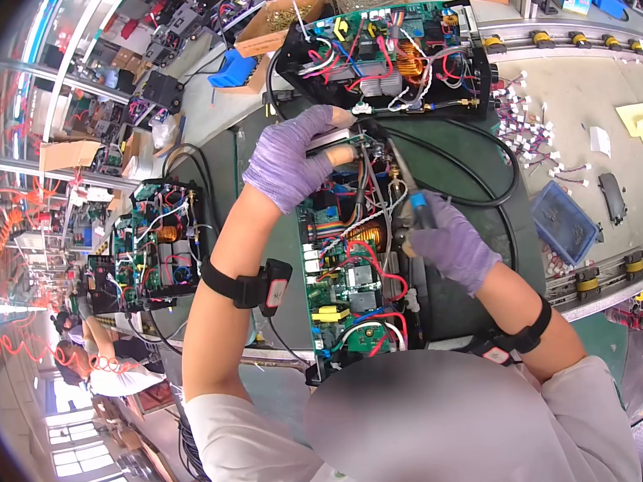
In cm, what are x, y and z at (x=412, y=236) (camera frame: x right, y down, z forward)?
(9.1, -0.5, 25.0)

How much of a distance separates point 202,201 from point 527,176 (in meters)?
0.817

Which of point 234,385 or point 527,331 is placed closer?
point 527,331

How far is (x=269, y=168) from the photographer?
0.234m

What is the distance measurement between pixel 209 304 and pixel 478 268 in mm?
273

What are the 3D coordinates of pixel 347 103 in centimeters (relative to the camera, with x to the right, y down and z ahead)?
(4.4, -26.1, 44.3)

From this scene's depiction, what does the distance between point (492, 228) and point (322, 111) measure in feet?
1.067

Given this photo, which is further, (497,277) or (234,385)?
(234,385)

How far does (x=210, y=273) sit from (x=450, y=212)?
26.3 centimetres

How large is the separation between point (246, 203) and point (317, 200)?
0.098m

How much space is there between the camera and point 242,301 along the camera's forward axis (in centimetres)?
26.1

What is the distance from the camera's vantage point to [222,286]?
255 millimetres

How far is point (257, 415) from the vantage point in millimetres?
248

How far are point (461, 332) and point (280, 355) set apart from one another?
1.258 ft

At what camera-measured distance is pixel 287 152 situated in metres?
0.223

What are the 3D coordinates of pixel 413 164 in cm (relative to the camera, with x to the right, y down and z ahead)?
(15.7, -13.3, 41.7)

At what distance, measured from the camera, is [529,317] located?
206mm

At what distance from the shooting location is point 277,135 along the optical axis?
0.719ft

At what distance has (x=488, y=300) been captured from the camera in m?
0.238

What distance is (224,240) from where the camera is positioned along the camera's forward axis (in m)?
0.263
